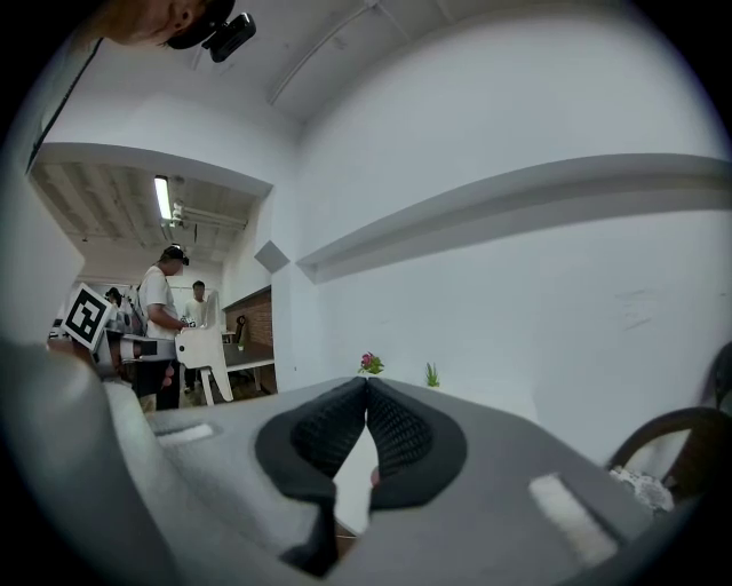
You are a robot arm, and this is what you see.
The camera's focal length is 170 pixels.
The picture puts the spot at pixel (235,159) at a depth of 0.946 meters.
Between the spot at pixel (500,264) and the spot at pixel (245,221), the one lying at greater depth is the spot at pixel (245,221).
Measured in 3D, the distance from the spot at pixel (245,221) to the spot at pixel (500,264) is 3.836 meters.
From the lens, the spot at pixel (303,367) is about 1.104 meters away.
